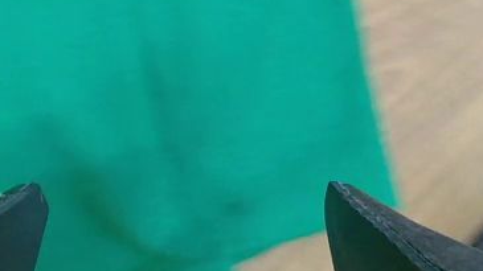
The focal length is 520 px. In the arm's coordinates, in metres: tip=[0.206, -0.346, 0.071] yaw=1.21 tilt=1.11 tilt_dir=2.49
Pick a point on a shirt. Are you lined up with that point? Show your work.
Shirt: at (110, 12)
Going straight down, the gripper lands at: (119, 198)
Gap right in the picture ≈ -0.006 m
Gap up in the picture ≈ 0.070 m
Picture right, in the arm's axes = (cos(yaw), sin(yaw)) = (cos(1.21), sin(1.21)) = (0.353, 0.936)
Picture up, in the arm's axes = (-sin(yaw), cos(yaw)) = (-0.936, 0.353)
Move = gap right * picture right + gap up * picture up = -0.006 * (0.353, 0.936) + 0.070 * (-0.936, 0.353) = (-0.068, 0.019) m
Goal = tip + move = (0.206, -0.346) + (-0.068, 0.019) = (0.138, -0.327) m
Length of the move = sqrt((-0.068)^2 + 0.019^2) = 0.071 m
Lined up (within 0.02 m)? 0.071 >= 0.02, so no
